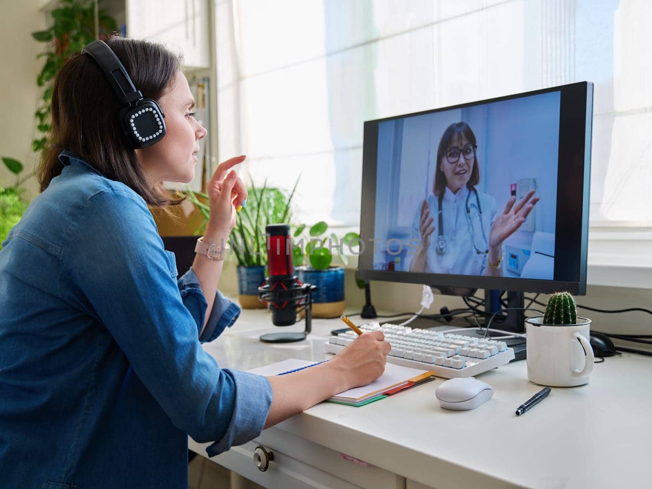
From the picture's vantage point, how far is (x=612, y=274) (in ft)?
3.96

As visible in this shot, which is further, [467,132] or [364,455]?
[467,132]

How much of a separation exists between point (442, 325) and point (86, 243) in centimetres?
90

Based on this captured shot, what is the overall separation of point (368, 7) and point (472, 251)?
1.03 meters

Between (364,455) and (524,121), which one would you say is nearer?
(364,455)

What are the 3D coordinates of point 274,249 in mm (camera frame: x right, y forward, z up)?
(-122, 1401, -11)

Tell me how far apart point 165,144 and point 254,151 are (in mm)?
1466

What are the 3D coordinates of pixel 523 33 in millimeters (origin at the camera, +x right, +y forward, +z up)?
(475, 1433, 507)

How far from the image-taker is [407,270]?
1.30 m

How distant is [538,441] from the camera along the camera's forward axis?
2.22ft

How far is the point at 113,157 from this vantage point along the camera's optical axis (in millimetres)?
863

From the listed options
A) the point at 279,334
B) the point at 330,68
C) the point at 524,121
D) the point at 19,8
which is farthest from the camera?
the point at 19,8

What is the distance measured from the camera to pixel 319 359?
1120mm

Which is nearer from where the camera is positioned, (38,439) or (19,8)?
(38,439)

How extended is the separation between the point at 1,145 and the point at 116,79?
9.67 ft

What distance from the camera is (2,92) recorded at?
3344 mm

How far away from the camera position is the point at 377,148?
137 centimetres

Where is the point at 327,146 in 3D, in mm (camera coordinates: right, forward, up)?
(6, 2067, 340)

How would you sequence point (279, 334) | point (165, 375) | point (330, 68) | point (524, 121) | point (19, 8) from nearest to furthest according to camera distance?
point (165, 375) → point (524, 121) → point (279, 334) → point (330, 68) → point (19, 8)

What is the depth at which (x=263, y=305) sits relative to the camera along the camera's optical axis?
6.06 ft

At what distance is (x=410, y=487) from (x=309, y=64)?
67.3 inches

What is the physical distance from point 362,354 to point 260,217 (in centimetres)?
107

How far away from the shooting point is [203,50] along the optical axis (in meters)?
2.42
